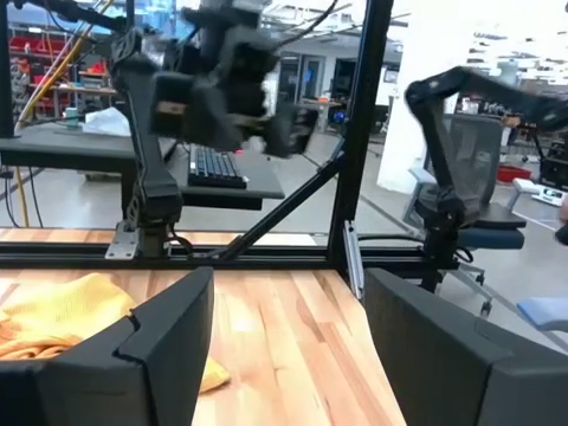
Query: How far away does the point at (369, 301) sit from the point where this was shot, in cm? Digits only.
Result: 10.3
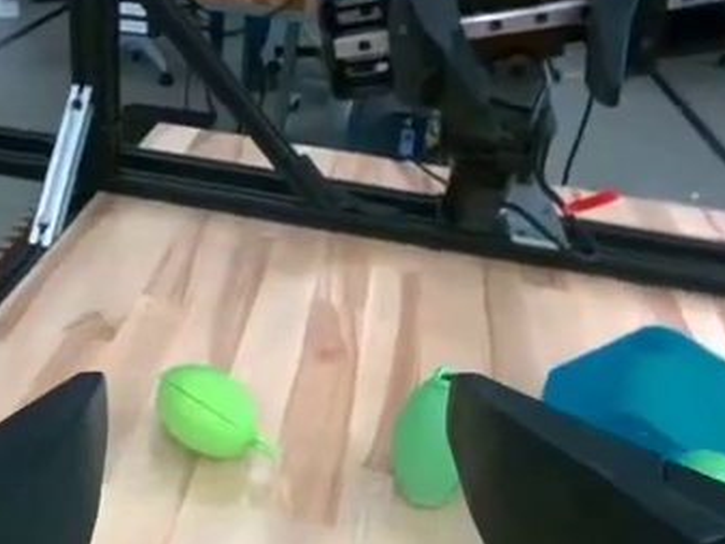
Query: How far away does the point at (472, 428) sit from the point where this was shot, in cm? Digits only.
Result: 11.2
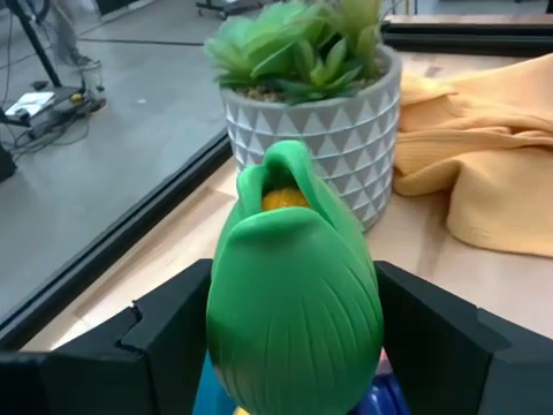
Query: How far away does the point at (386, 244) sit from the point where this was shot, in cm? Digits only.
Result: 29.9
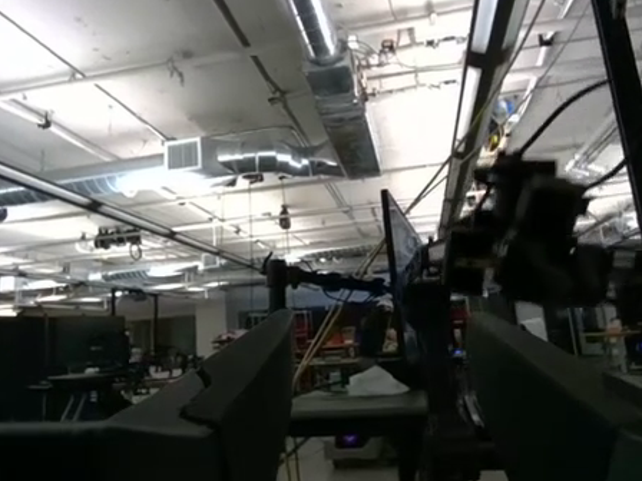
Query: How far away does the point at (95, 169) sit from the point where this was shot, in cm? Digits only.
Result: 356.0
